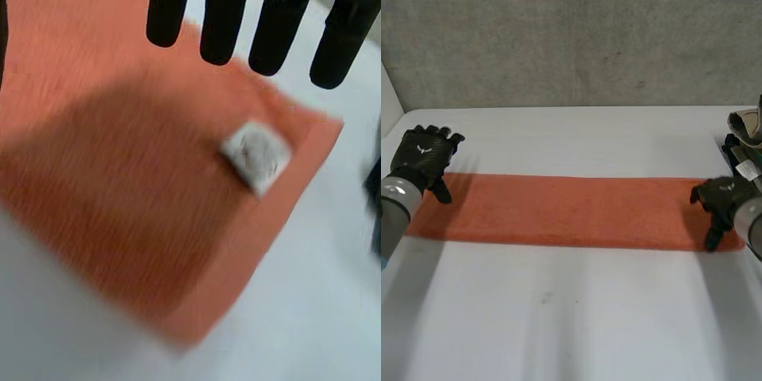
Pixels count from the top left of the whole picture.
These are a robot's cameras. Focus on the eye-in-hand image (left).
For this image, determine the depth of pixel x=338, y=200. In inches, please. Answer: 10.5
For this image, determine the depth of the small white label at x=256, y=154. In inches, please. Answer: 9.7
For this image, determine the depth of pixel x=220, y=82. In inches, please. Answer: 11.0
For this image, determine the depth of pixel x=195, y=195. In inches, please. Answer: 8.1
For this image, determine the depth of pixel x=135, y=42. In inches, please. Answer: 10.3
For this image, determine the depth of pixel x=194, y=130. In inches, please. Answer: 9.3
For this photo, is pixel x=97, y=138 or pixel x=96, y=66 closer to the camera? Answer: pixel x=97, y=138
